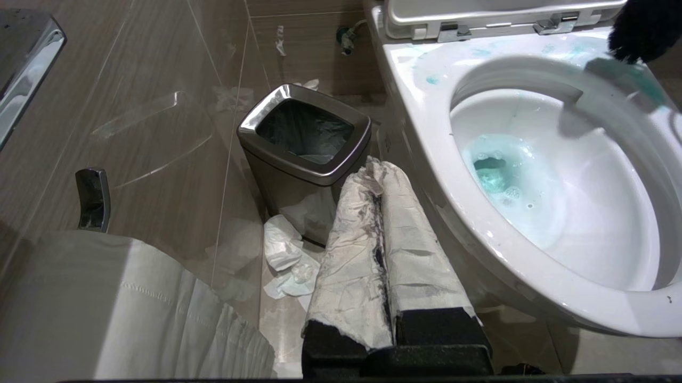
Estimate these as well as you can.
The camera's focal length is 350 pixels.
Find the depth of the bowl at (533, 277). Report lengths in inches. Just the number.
14.5

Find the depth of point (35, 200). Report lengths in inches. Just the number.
9.6

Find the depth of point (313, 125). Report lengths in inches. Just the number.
29.5

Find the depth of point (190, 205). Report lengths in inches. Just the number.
19.1

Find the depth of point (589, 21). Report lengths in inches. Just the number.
23.0

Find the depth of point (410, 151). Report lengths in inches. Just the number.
19.9

